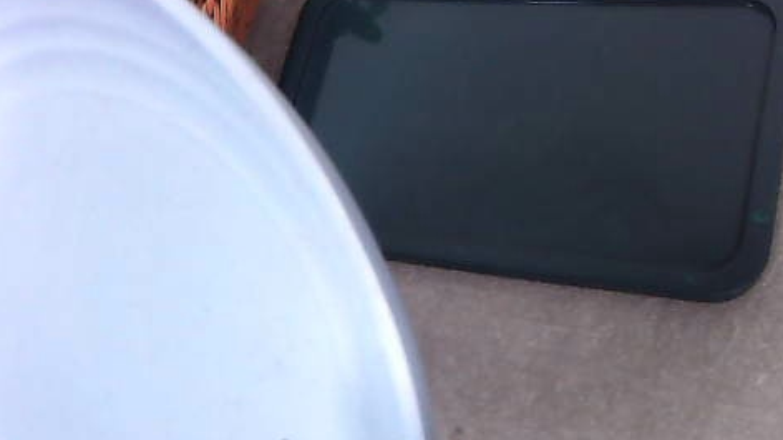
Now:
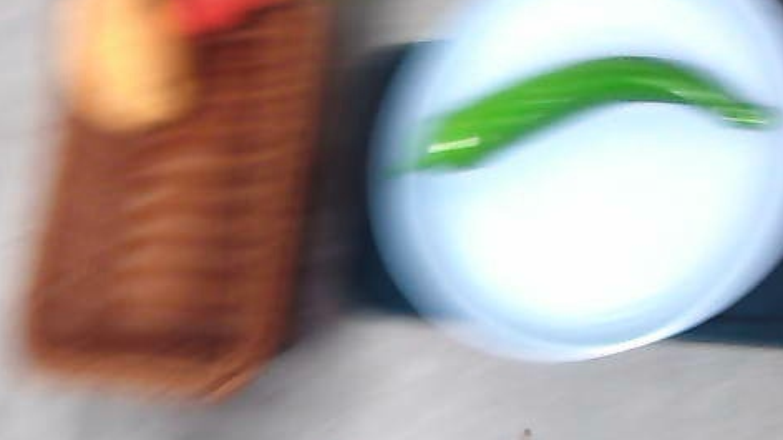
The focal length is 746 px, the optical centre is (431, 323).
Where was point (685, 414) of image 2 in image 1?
[578, 349]
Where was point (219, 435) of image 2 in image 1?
hidden
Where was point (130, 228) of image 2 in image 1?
hidden
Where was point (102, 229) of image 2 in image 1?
out of view
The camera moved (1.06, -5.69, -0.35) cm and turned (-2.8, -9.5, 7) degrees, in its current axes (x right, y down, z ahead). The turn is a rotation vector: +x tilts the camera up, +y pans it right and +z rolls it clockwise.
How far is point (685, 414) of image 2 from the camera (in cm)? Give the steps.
Same point in image 1: (578, 349)
Lens distortion: small
Without the rotation = (578, 349) rotated by (2.8, 9.5, -7) degrees = (712, 286)
Parallax in y = 286 - 414 = -128 px
Pixels from centre = 286 - 323 = -37 px
Depth = (focal length · move down - pixels from centre · move ahead) / parallax = (746 · (-5.69) - (-37) · (-0.35)) / (-128) = (-4244.74 - 12.95) / (-128) = -4257.69 / (-128) = 33.3 cm
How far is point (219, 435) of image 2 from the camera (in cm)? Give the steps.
Same point in image 1: hidden, so can't triangulate
Estimated depth ≈ 45.2 cm
